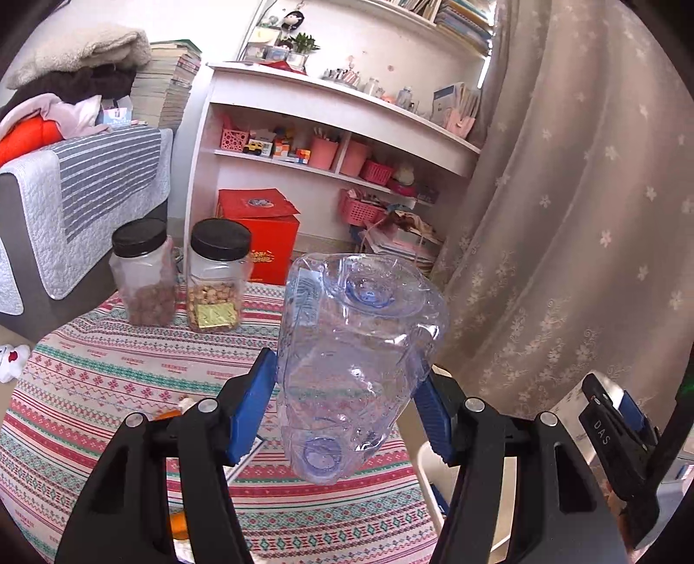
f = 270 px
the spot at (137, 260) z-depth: 28.9 cm
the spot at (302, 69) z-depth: 77.5 cm
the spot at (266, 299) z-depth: 51.7 cm
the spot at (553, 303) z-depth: 46.6 cm
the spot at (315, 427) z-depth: 10.3 cm
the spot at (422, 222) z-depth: 95.7 cm
